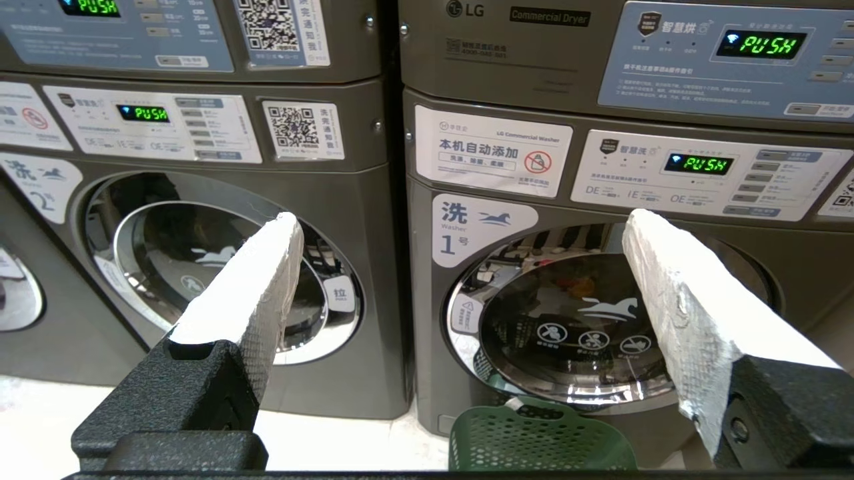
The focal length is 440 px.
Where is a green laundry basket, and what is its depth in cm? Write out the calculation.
Location: (511, 437)
Opposite edges: (451, 434), (620, 432)
Apparent size = √((620 - 451)² + (434 - 432)²) = 169 px
Physical size ≈ 35.8 cm
Depth = focal length × physical size / apparent size = 440 × 35.8 / 169 = 93.2 cm
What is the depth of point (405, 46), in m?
0.500
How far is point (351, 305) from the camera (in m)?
0.862
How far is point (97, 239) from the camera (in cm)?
81.7
